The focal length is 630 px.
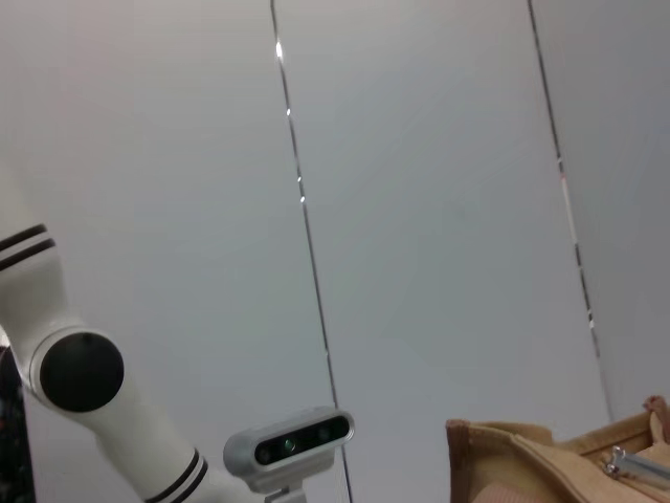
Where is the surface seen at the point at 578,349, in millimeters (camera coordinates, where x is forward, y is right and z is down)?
(981, 364, 148)

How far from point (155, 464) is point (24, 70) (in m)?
0.59

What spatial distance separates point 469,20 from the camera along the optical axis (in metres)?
0.99

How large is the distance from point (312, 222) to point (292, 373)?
0.708 feet

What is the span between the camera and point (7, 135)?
82.7 centimetres

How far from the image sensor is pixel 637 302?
3.010 feet

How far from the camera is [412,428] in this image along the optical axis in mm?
919

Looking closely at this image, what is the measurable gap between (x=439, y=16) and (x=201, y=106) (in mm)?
389

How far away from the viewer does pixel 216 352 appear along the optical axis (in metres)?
0.87

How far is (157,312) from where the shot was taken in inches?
33.68

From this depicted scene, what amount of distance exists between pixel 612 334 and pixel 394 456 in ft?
1.24

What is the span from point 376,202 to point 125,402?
0.53 meters

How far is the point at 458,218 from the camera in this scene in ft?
3.15

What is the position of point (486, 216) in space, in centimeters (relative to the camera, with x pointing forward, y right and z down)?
(96.9, 22.1, -5.6)

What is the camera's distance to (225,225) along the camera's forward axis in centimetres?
88.3

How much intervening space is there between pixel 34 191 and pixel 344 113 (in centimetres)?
43.5

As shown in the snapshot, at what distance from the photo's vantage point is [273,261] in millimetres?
895

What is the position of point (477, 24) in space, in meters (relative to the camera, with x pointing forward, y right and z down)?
(0.989, 0.211, -0.353)
